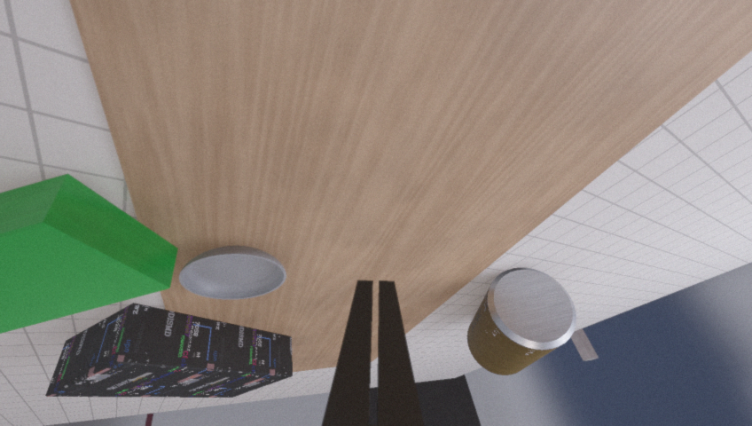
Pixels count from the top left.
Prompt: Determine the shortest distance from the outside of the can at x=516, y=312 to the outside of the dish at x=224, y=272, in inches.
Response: 6.4 inches

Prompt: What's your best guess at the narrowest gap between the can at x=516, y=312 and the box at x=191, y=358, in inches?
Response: 6.7 inches

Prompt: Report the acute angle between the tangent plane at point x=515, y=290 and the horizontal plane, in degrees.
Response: 90°

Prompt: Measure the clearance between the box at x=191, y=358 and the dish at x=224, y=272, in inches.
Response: 1.8 inches

